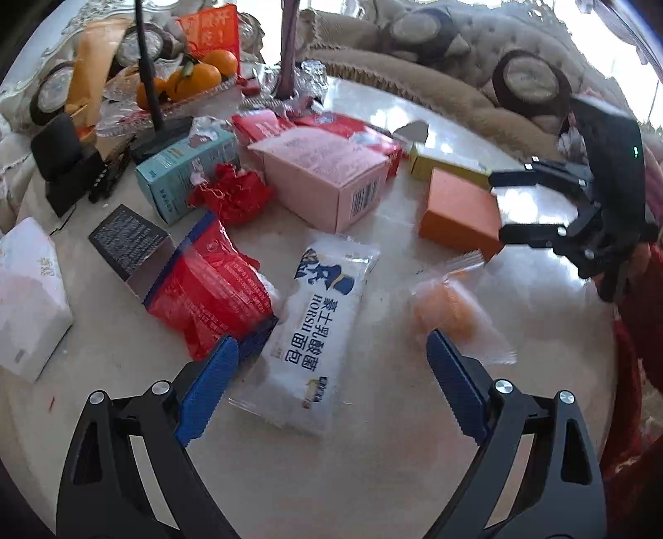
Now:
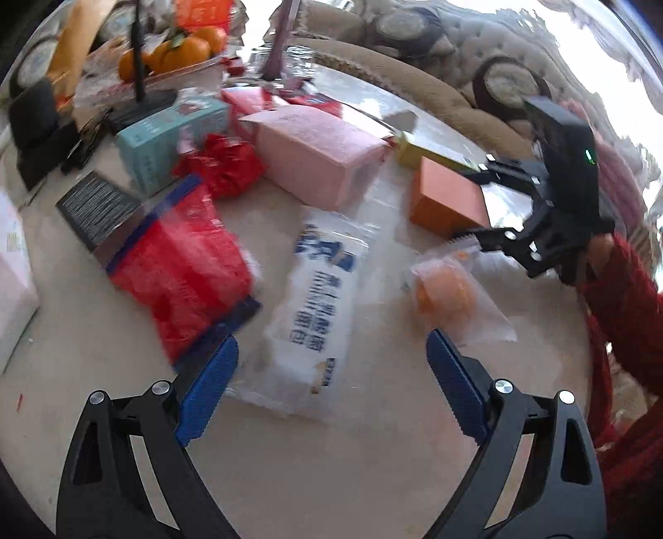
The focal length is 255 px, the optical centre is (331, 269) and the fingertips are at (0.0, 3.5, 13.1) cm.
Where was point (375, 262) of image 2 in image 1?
[376, 282]
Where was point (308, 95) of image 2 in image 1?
[315, 114]
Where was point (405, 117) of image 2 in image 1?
[416, 127]
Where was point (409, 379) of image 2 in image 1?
[404, 397]
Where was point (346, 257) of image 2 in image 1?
[343, 280]
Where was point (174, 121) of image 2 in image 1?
[184, 156]
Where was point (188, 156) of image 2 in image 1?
[200, 188]
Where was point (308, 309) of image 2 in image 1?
[304, 331]
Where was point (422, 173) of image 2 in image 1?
[431, 185]
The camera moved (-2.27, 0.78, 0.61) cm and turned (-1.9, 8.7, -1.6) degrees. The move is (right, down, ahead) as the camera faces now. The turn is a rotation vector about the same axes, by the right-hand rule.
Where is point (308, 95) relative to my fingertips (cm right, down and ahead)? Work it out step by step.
Match in image 1: (315, 114)
Lens distortion: too large to triangulate
Estimated depth ≈ 22.4 cm
Right of the camera ≈ -2.4 cm
Down from the camera ≈ -18.4 cm
Offset = (right, down, depth) - fingertips = (-2.4, -18.4, 22.4) - (0.0, 3.5, 13.1) = (-2.4, -21.9, 9.3) cm
Would the fingertips close on that exact spot? no
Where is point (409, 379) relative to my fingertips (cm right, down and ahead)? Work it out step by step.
Match in image 1: (404, 397)
Lens distortion: large, but it mostly cancels out here
Corrected for the turn = (404, 397) rotated by (1.9, -8.7, 1.6) degrees = (359, 384)
Disparity in x = 359 - 409 = -50 px
Pixels from centre = 359 - 331 = 28 px
Depth = (focal length × move right - pixels from centre × move ahead) / disparity = (255 × (-2.27) - 28 × 0.61) / (-50) = (-578.85 - 17.08) / (-50) = -595.93 / (-50) = 11.9 cm
Right of the camera ≈ 4.1 cm
Down from the camera ≈ 5.7 cm
Offset = (right, down, depth) - fingertips = (4.1, 5.7, 11.9) - (0.0, 3.5, 13.1) = (4.1, 2.2, -1.2) cm
Would the fingertips close on that exact spot? maybe
